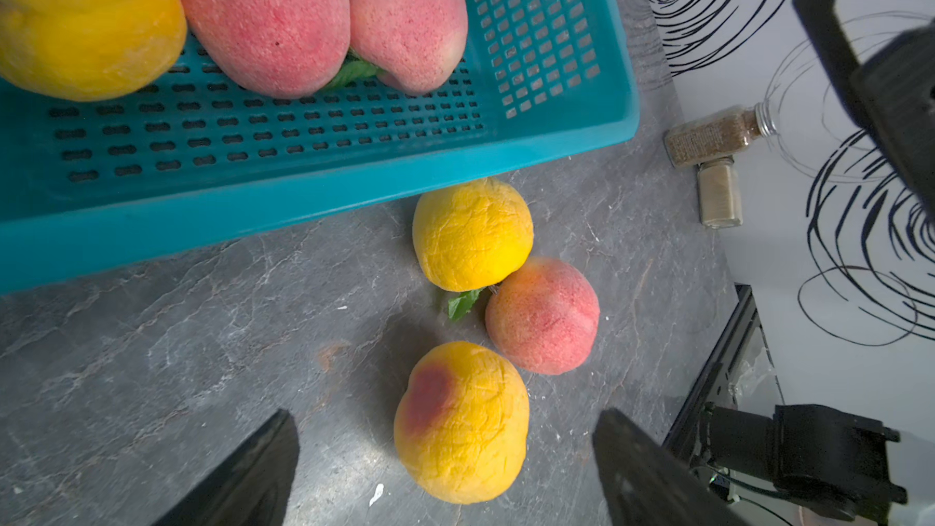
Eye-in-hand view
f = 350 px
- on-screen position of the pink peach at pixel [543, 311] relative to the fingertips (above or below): Above
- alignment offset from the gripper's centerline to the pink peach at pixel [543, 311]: Right: 64 millimeters / down: 59 millimeters
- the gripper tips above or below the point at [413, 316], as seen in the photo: Below
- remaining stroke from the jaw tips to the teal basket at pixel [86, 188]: 81 millimeters
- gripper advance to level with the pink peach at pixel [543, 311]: 116 millimeters
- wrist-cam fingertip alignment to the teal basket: Left: 157 millimeters / up: 34 millimeters
